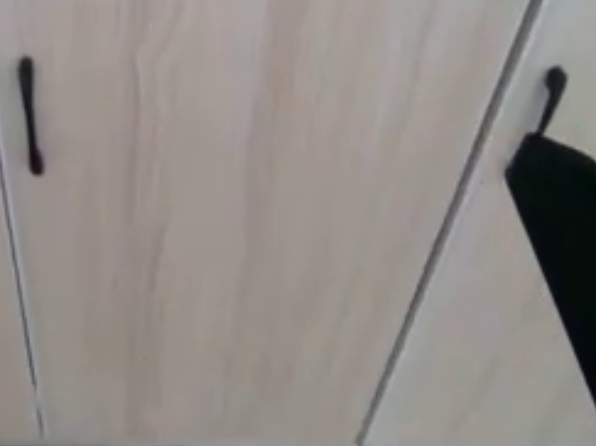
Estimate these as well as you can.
nearer to lens (point (361, 79) / point (109, 405)): point (361, 79)
depth to point (138, 381): 1011 mm
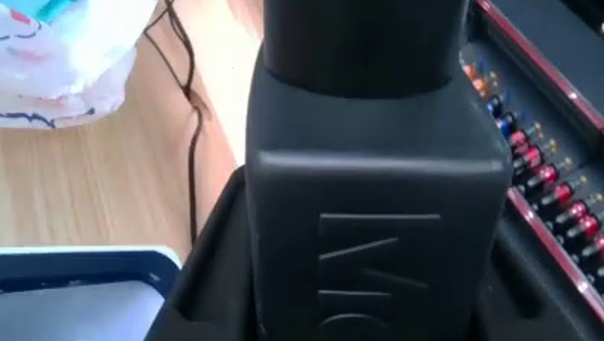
nearer to lens (point (272, 283) / point (579, 216)): point (272, 283)
depth to point (473, 298): 73 mm
